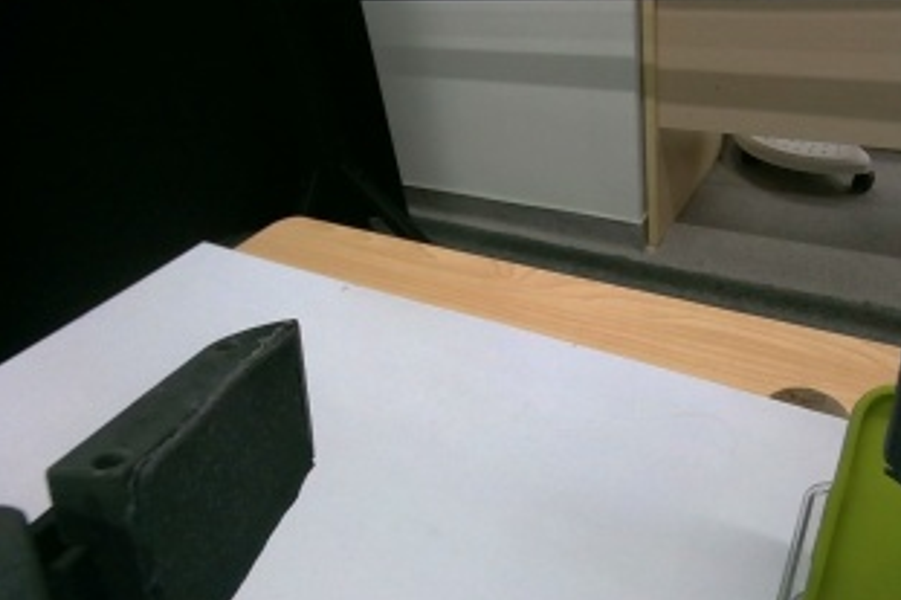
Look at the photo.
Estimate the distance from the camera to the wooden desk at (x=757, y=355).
425 mm
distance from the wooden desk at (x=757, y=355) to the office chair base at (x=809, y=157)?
1469 mm
